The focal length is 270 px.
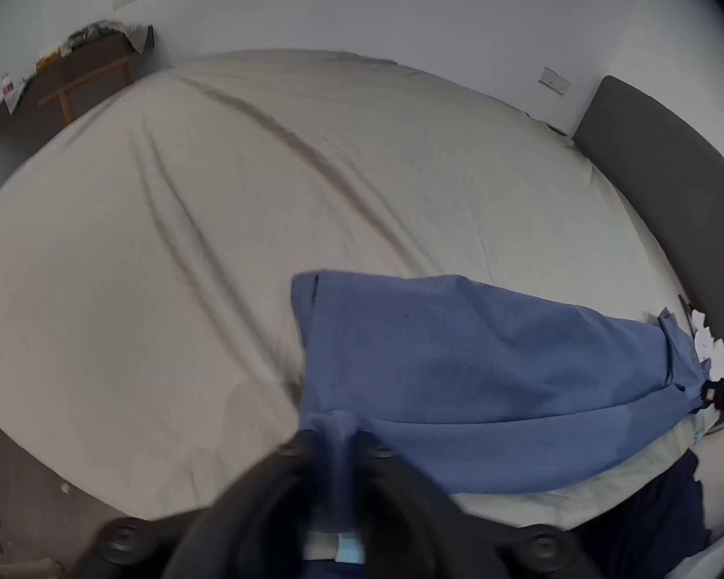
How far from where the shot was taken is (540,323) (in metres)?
0.19

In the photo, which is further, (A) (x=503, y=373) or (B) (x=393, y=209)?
(B) (x=393, y=209)

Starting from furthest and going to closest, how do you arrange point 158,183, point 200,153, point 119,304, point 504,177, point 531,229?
point 504,177, point 531,229, point 200,153, point 158,183, point 119,304

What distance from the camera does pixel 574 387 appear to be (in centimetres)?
16.8

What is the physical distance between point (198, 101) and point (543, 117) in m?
1.57

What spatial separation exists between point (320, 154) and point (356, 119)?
0.527ft

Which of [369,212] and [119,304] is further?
[369,212]

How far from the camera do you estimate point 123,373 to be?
0.441 feet

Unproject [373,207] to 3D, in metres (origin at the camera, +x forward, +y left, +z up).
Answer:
(0.268, -0.013, 0.083)

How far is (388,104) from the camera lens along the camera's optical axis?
1.642 ft

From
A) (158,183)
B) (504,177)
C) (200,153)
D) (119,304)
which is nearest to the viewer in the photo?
(119,304)

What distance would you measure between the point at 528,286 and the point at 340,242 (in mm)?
199

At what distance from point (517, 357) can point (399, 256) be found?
129 millimetres

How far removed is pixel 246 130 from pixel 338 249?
26.3 cm

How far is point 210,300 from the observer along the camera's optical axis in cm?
17.8

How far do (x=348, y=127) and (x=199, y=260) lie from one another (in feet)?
1.02

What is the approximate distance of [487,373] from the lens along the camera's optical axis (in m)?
0.16

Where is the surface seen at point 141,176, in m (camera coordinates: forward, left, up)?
(0.240, 0.262, 0.145)

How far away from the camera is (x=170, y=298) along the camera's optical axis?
173 millimetres

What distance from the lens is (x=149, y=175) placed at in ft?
0.80

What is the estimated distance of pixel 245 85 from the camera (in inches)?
18.55

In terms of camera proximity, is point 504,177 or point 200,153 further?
point 504,177

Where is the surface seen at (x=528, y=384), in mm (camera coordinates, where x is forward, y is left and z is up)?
(162, -119, -63)
